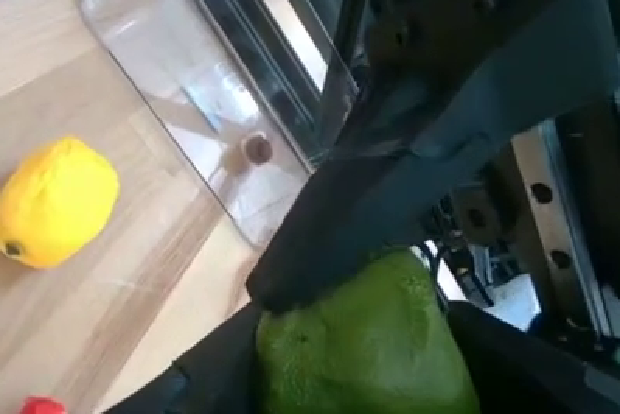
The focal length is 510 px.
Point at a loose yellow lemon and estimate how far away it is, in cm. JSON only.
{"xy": [55, 199], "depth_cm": 22.1}
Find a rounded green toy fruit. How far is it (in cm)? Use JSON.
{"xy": [370, 371], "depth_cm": 7.8}
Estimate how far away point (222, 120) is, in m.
0.416
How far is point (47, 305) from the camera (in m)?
0.244
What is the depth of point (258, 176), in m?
0.435
